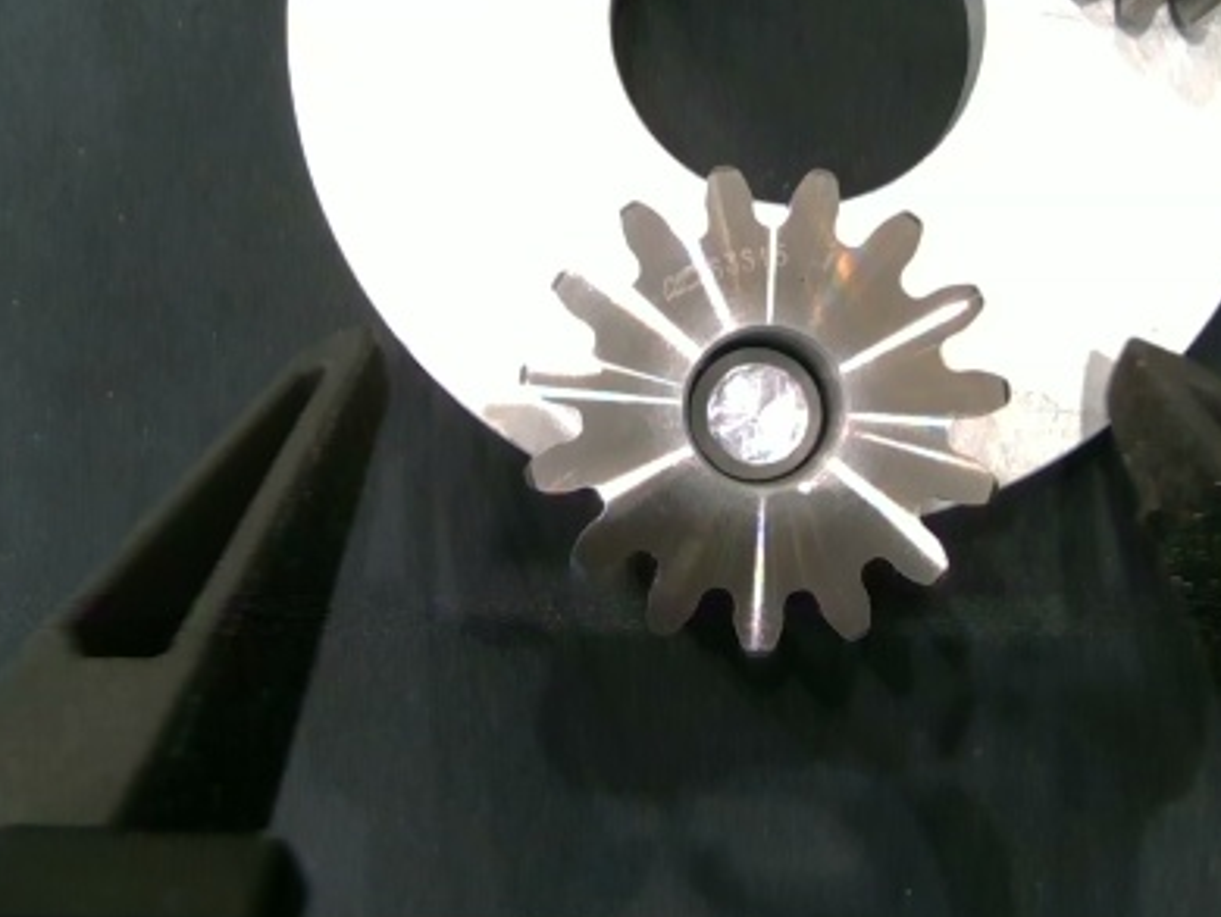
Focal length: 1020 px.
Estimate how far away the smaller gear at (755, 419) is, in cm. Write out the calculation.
Physical size ≈ 4.5 cm
Edges: (610, 572), (913, 255)
Apparent size = √((913 - 610)² + (572 - 255)²) = 439 px
Depth = focal length × physical size / apparent size = 1020 × 4.5 / 439 = 10.5 cm
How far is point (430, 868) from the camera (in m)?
0.143
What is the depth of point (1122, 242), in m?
0.139
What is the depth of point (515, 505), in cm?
14.5
